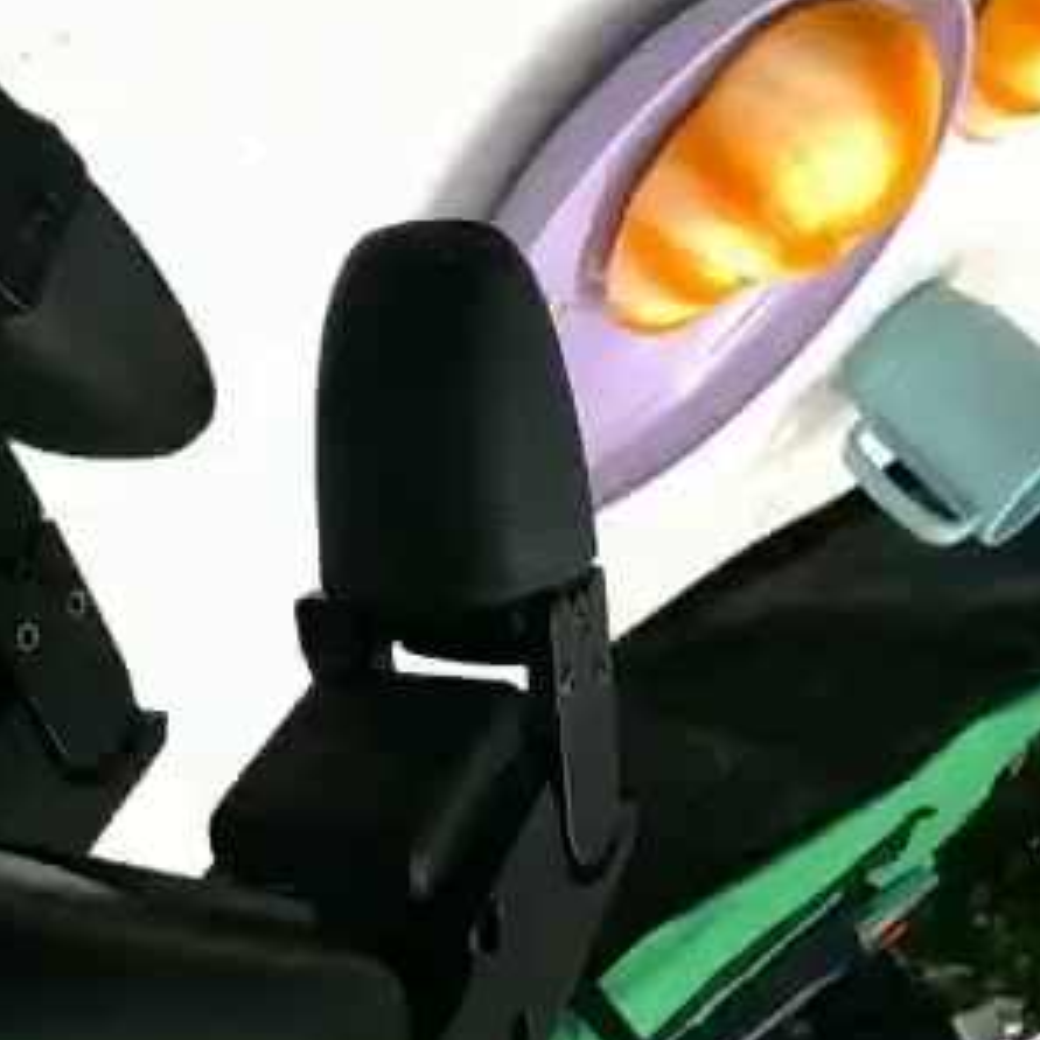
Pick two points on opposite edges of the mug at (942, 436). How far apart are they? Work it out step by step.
Physical size ~ 9.2 cm
Edge pixels: (877, 507), (1032, 340)
Apparent size = sqrt((1032 - 877)**2 + (507 - 340)**2) = 228 px
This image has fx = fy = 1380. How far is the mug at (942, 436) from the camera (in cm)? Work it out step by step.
Depth = focal length * physical size / apparent size = 1380 * 9.2 / 228 = 55.7 cm
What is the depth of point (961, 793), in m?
1.295
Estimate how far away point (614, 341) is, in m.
0.429
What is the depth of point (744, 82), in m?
0.342
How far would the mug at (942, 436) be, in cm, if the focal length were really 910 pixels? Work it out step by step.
Depth = focal length * physical size / apparent size = 910 * 9.2 / 228 = 36.7 cm
